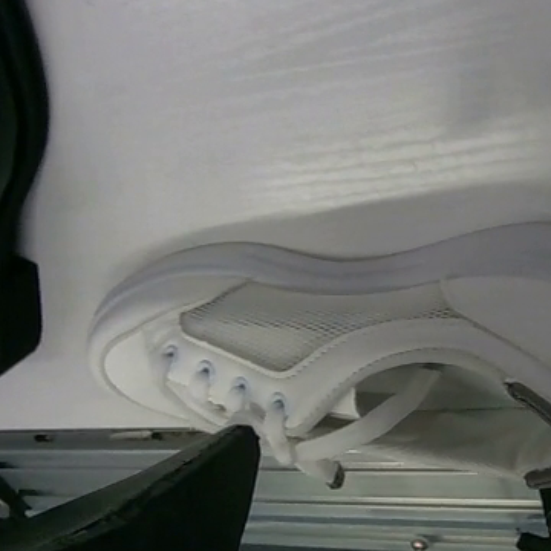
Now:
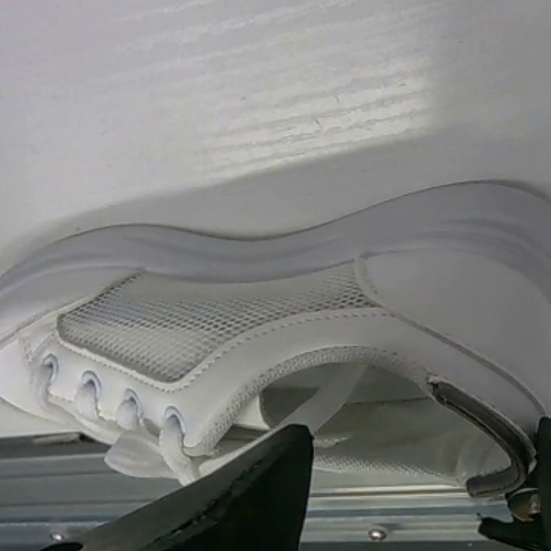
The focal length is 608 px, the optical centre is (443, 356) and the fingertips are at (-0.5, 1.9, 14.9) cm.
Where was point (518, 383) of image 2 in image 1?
out of view
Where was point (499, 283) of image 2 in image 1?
out of view
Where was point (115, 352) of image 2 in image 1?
[230, 345]
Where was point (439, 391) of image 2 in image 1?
[513, 389]
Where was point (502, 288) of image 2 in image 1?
out of view
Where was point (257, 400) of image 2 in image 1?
[353, 391]
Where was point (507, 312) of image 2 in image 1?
out of view
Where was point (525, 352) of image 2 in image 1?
out of view
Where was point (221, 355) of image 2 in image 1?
[326, 351]
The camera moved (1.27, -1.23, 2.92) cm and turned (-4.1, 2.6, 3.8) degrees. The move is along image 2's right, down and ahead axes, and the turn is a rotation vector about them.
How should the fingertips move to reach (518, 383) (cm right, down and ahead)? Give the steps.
In image 1: out of view, so can't triangulate
Depth by eye ≈ 15.0 cm
Right of the camera = (x − centre x) × depth / focal length = (518 − 443) × 15.0 / 608 = 1.9 cm
Down from the camera = (y − centre y) × depth / focal length = (383 − 356) × 15.0 / 608 = 0.7 cm
From the fingertips = (right, down, depth) − fingertips = (1.9, 0.7, 15.0) − (-0.5, 1.9, 14.9) = (2.4, -1.2, 0.1) cm
Between the fingers? maybe
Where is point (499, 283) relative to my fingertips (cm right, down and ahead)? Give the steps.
In image 1: out of view, so can't triangulate
Depth by eye ≈ 16.3 cm
Right of the camera = (x − centre x) × depth / focal length = (499 − 443) × 16.3 / 608 = 1.5 cm
Down from the camera = (y − centre y) × depth / focal length = (283 − 356) × 16.3 / 608 = -2.0 cm
From the fingertips = (right, down, depth) − fingertips = (1.5, -2.0, 16.3) − (-0.5, 1.9, 14.9) = (2.0, -3.9, 1.4) cm
Between the fingers? no
